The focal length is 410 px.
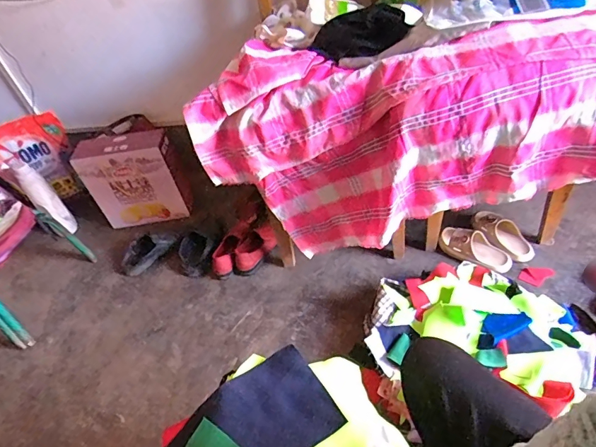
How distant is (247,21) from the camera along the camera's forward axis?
1275 millimetres

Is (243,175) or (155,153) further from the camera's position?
(155,153)

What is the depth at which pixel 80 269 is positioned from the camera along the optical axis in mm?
1427

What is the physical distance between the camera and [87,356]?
1182mm

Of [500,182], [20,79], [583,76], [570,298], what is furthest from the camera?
[20,79]

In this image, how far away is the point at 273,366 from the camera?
58.9 centimetres

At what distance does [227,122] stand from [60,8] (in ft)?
2.554

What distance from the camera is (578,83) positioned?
2.494 ft

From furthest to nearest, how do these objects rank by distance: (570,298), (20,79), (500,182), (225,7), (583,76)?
(20,79), (225,7), (570,298), (500,182), (583,76)

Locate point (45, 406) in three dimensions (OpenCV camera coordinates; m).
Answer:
(-0.630, 0.460, 1.096)

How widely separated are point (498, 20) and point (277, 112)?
51.6 cm

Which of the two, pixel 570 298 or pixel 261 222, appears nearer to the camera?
pixel 570 298

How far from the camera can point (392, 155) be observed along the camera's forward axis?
92.0cm

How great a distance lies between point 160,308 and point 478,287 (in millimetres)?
907

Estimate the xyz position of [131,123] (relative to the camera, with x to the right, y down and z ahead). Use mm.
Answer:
(-603, -366, 1566)

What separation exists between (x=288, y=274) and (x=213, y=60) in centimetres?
76.5

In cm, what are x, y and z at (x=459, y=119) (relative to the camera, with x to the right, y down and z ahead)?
(33.5, -21.5, 82.3)

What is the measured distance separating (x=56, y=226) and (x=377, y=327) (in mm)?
1063

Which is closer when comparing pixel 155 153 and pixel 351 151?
pixel 351 151

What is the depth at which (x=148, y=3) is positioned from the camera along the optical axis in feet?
4.326

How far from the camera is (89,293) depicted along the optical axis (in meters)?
1.353

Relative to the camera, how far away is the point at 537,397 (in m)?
0.782

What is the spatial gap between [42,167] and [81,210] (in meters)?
0.195
